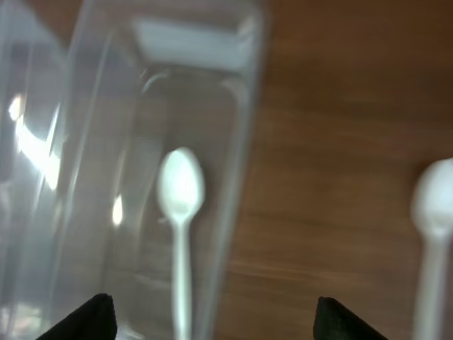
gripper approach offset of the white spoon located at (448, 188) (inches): 6.7
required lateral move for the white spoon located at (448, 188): right
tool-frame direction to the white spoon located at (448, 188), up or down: down
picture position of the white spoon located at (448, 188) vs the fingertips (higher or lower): higher
